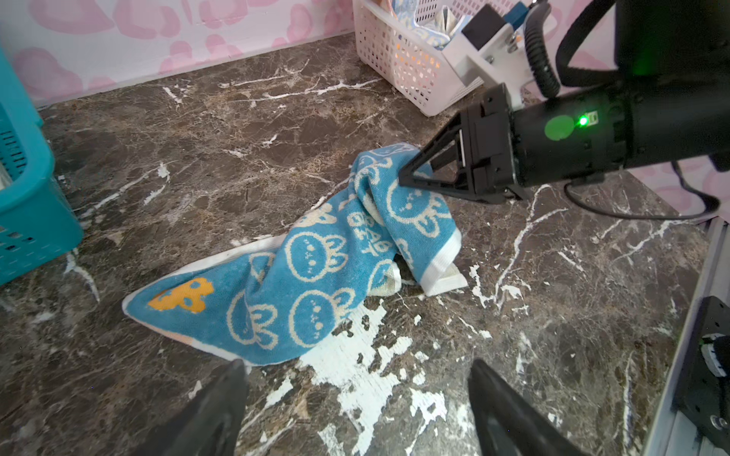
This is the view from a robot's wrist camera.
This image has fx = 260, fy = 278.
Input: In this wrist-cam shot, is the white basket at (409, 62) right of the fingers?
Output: yes
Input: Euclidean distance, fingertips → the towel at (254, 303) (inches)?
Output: approximately 6.2 in
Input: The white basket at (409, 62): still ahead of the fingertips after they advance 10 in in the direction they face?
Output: yes
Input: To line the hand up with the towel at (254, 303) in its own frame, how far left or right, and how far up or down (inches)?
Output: left 3.4 in; down 2.7 in
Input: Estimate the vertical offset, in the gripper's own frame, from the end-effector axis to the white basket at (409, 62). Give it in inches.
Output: up 4.9 in
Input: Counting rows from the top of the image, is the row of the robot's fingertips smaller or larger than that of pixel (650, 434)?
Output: smaller
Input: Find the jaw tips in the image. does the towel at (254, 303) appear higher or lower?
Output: higher
